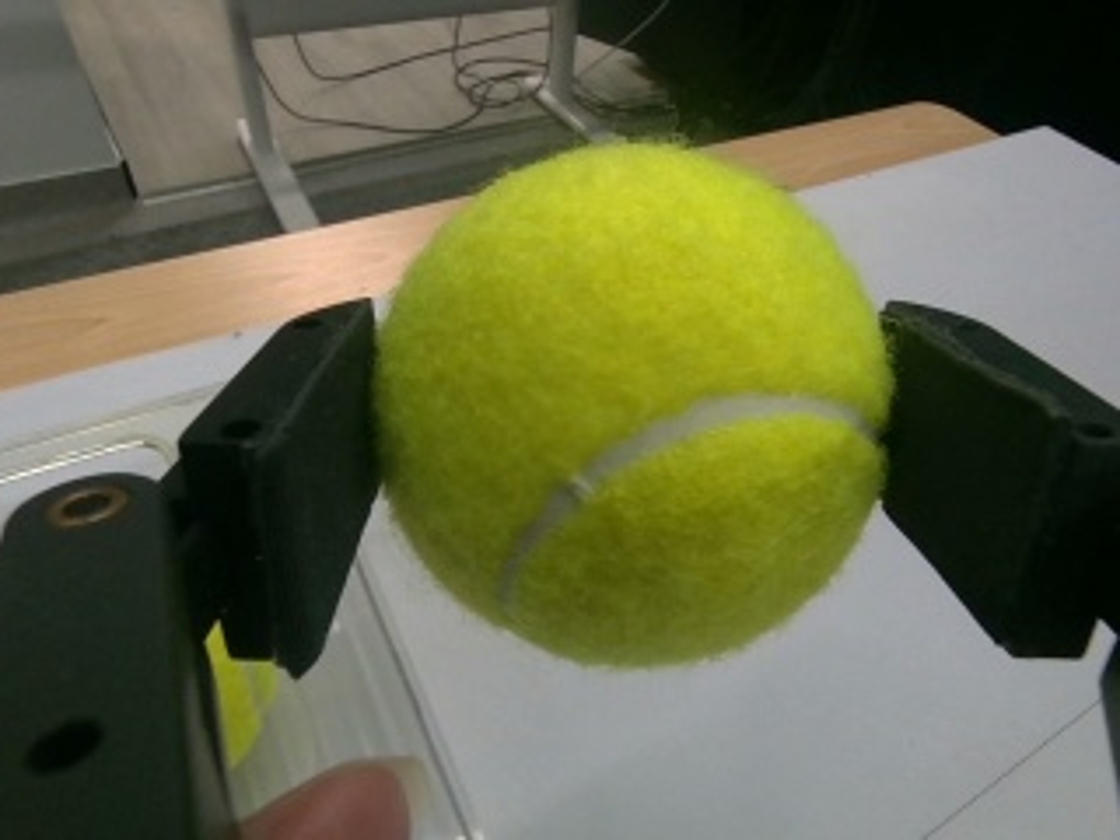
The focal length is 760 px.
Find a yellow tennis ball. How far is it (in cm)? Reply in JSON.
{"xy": [631, 397], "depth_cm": 6.6}
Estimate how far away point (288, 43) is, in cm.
221.6
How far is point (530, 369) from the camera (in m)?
0.068
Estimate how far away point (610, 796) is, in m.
0.216
